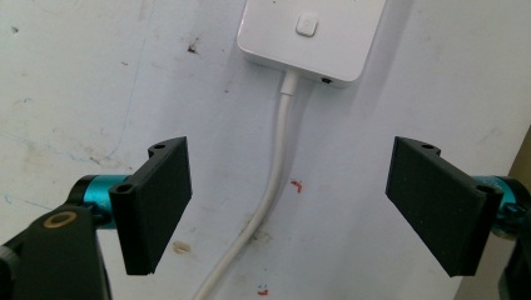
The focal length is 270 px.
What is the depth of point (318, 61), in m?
0.178
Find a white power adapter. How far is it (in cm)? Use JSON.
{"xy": [308, 35], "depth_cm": 17.6}
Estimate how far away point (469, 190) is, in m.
0.069
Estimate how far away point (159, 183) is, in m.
0.083
